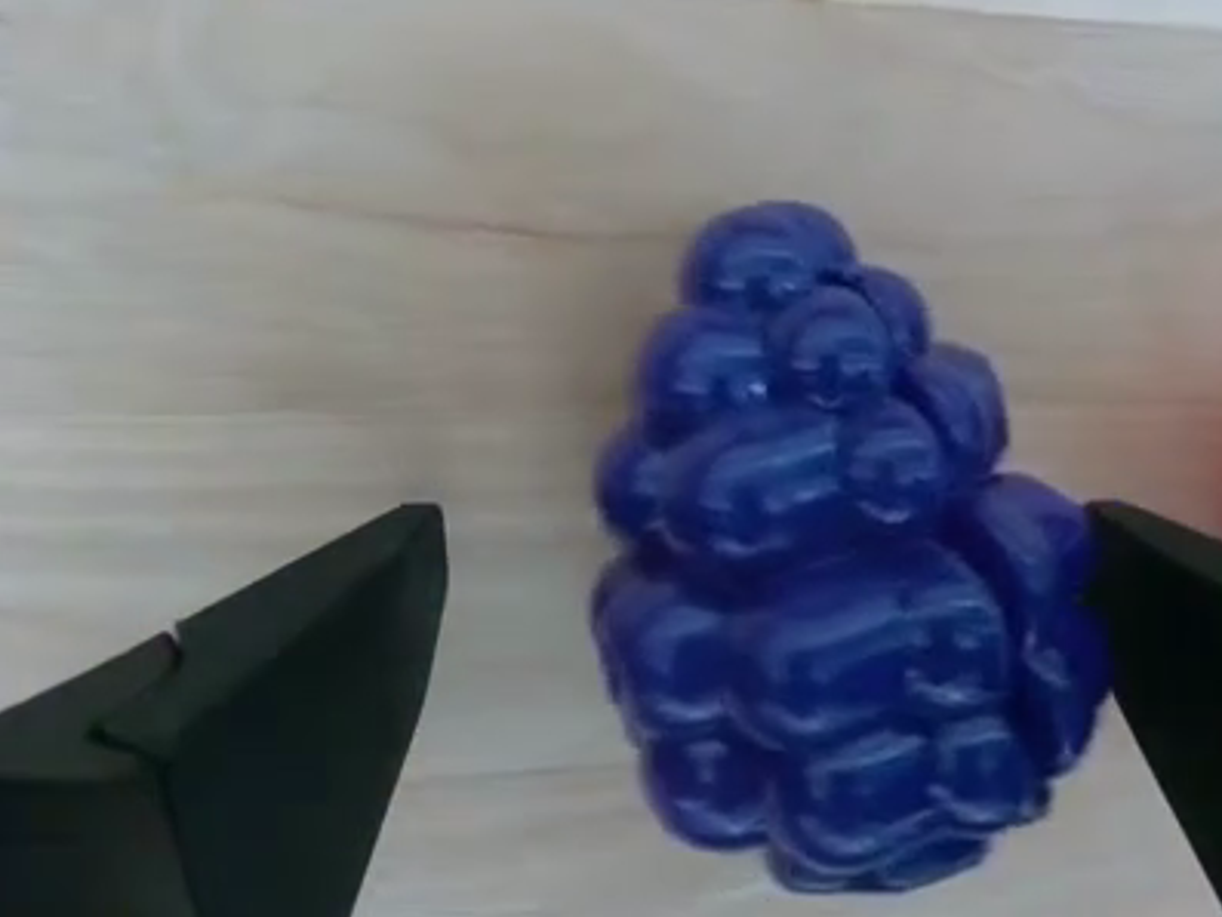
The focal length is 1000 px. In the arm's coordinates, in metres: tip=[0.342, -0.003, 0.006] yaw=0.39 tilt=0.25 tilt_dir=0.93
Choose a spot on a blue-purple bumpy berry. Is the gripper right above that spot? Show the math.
Blue-purple bumpy berry: pixel (844, 573)
Going straight down, the gripper lands at: (771, 556)
Gap right in the image ≈ 0.000 m
Gap up in the image ≈ 0.007 m
Image right, in the arm's axes = (cos(yaw), sin(yaw)) = (cos(0.39), sin(0.39)) = (0.925, 0.380)
Image up, in the arm's axes = (-sin(yaw), cos(yaw)) = (-0.380, 0.925)
Move = gap right * image right + gap up * image up = 0.000 * (0.925, 0.380) + 0.007 * (-0.380, 0.925) = (-0.003, 0.006) m
New position = tip + move = (0.342, -0.003) + (-0.003, 0.006) = (0.339, 0.003) m
Distance to move = sqrt((-0.003)^2 + 0.006^2) = 0.007 m
Lined up (within 0.02 m)? 0.007 < 0.02, so yes
